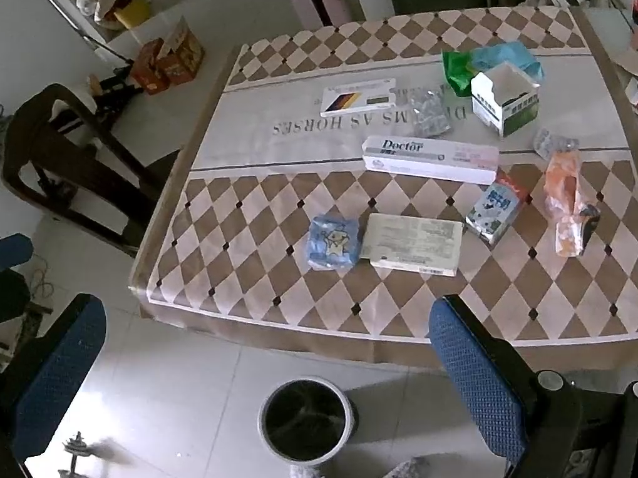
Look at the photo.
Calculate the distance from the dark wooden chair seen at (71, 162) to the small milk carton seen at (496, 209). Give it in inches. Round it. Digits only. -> 45
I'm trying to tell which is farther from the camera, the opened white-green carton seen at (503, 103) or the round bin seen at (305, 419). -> round bin
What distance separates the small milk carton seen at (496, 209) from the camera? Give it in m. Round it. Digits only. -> 0.45
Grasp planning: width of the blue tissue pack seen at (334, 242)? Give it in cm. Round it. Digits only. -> 8
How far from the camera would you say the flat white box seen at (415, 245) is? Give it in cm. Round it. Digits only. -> 49
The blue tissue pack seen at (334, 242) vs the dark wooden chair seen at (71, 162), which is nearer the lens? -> blue tissue pack
